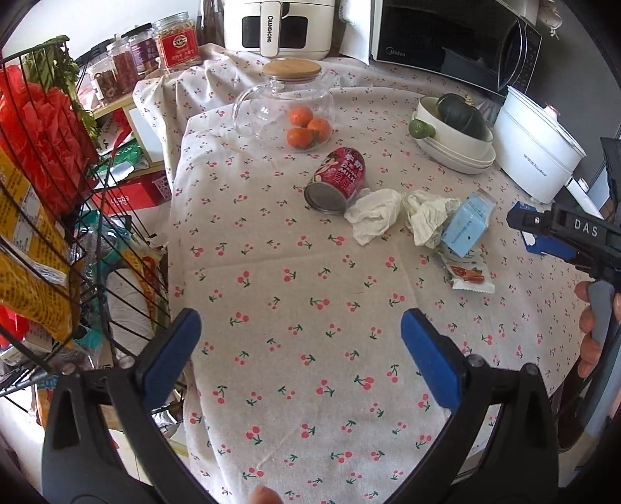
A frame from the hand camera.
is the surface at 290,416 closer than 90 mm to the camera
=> No
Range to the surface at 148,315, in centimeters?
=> 21 cm
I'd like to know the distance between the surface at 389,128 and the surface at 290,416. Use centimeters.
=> 47 cm
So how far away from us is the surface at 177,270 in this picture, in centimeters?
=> 26 cm
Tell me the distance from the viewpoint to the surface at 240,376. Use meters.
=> 0.18 m
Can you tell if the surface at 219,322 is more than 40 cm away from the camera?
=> No
